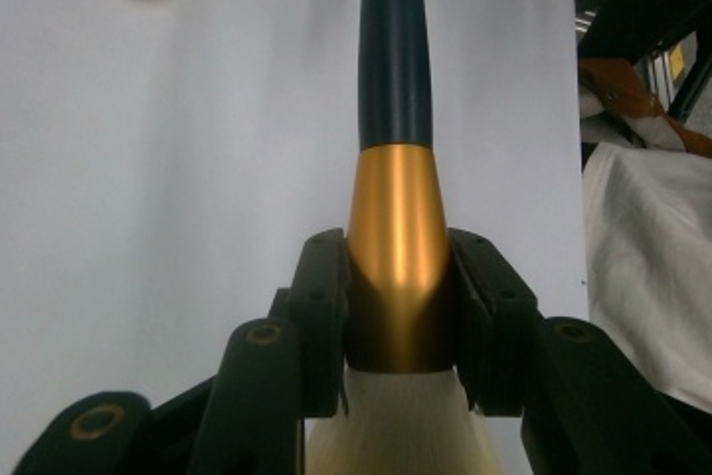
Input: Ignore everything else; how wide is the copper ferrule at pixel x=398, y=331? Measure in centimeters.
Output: 1.9 cm, roughly.
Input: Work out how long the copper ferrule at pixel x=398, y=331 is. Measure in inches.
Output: I'd put the copper ferrule at pixel x=398, y=331 at 1.6 in.
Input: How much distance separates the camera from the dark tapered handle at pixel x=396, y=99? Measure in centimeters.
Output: Around 8.1 cm.
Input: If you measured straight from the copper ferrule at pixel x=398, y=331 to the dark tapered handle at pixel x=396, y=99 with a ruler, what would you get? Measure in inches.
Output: Looks like 1.7 in.
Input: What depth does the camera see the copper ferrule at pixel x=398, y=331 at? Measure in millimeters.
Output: Close to 77 mm.
